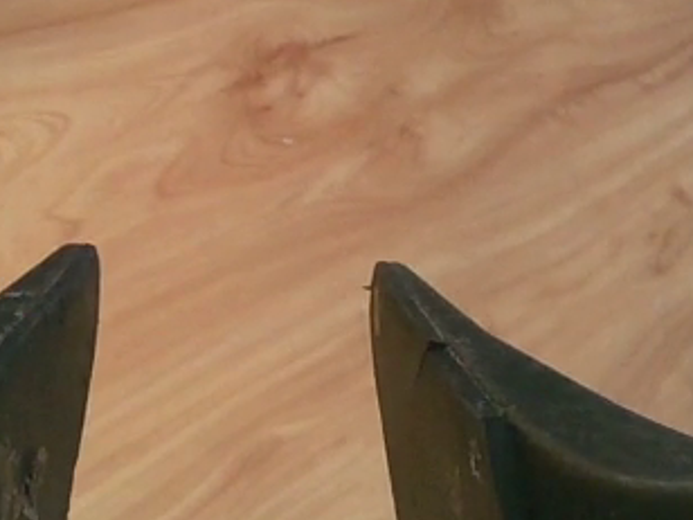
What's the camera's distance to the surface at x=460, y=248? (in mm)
Estimated at 324 millimeters.
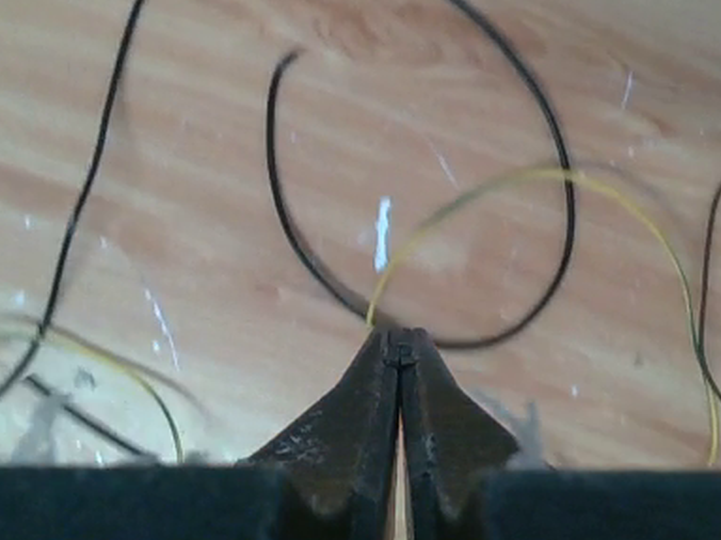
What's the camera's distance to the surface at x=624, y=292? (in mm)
Estimated at 269 millimeters.
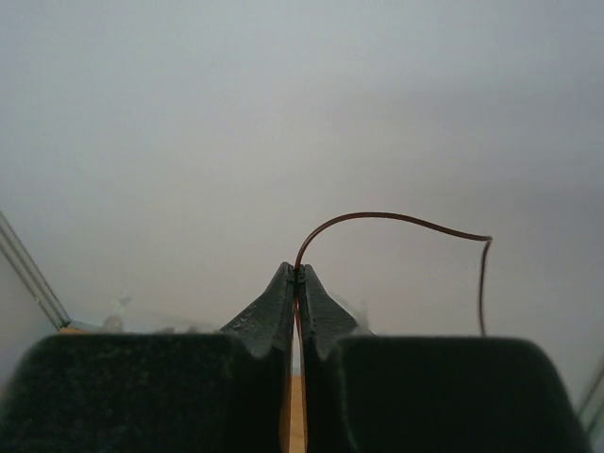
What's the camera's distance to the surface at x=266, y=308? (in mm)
Estimated at 97 millimeters.
